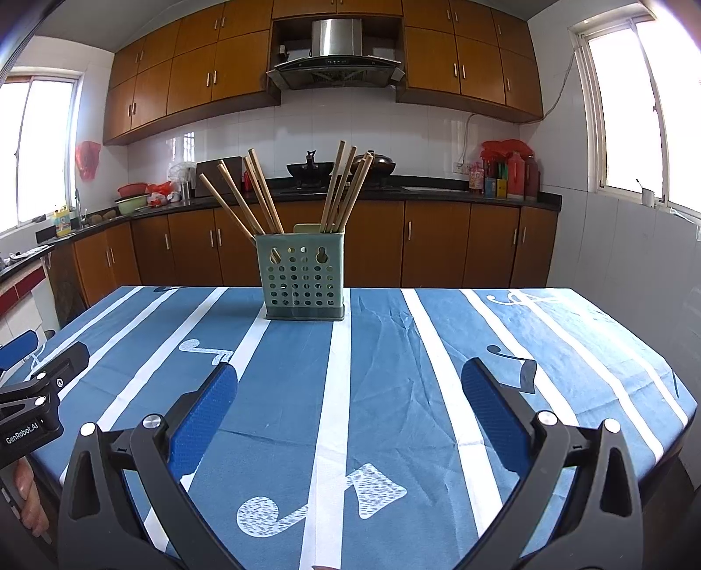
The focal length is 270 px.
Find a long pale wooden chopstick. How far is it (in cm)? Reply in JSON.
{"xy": [252, 220], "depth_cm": 37.2}
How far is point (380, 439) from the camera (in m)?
0.225
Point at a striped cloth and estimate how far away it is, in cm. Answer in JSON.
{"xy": [351, 452], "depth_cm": 21.2}
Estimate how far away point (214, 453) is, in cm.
19.4
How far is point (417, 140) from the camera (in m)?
1.847
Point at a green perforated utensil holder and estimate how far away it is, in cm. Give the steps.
Position in the image: (302, 287)
Endpoints: (299, 224), (300, 319)
Span in the image = √((300 − 299)² + (319 − 224)²) = 95 px
True span ≈ 15.6 cm
Distance from the camera = focal length × true span / span in the image = 270 × 15.6 / 95 = 44.3 cm
